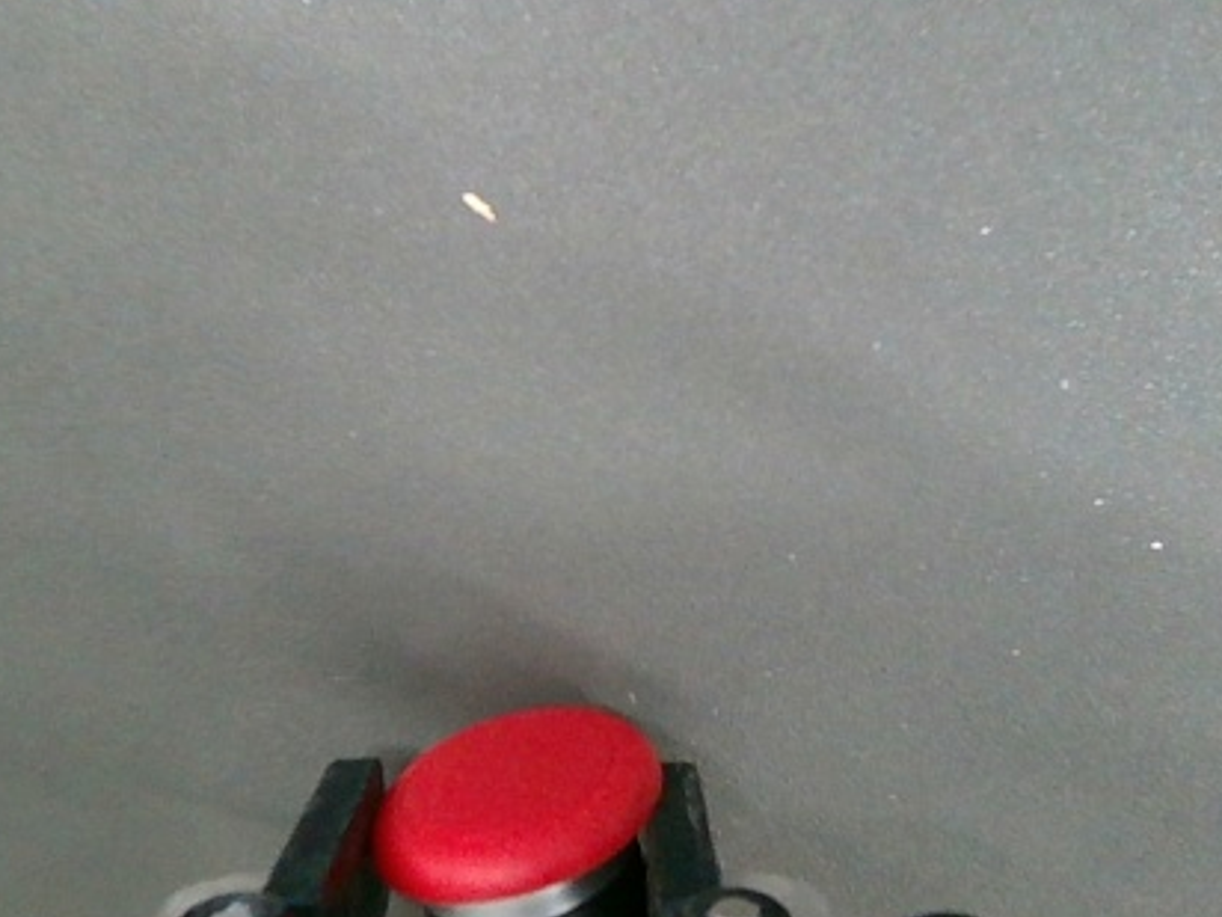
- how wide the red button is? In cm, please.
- About 3.6cm
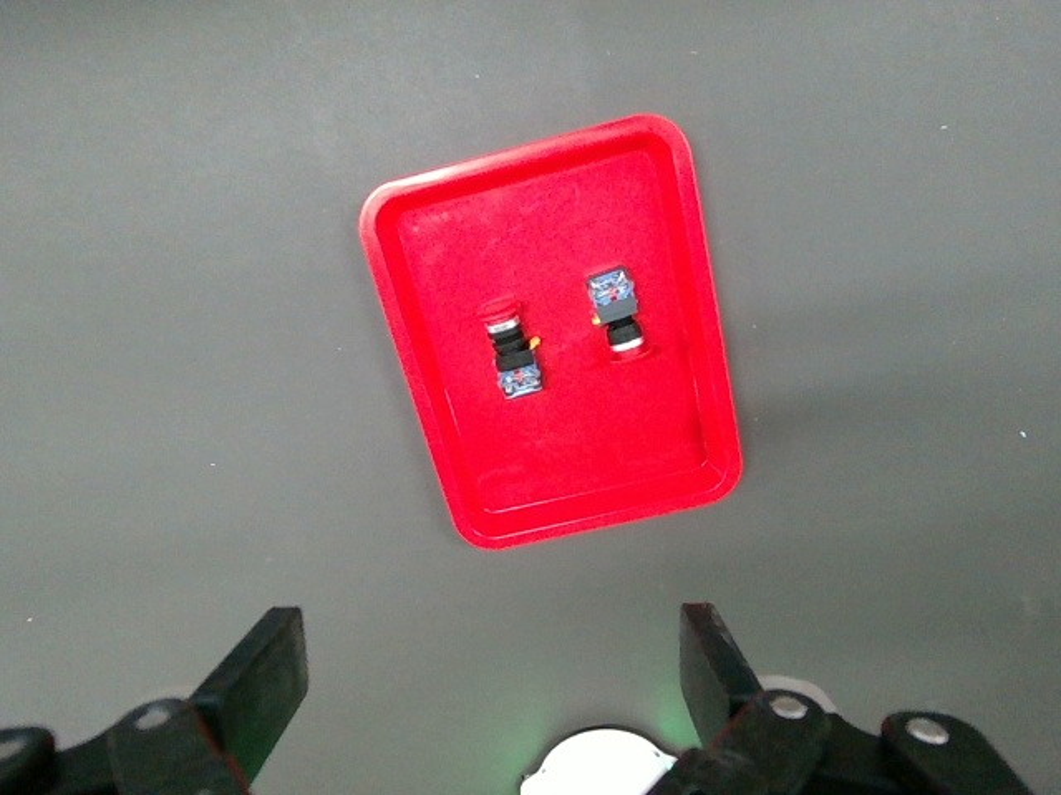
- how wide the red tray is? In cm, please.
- About 26.2cm
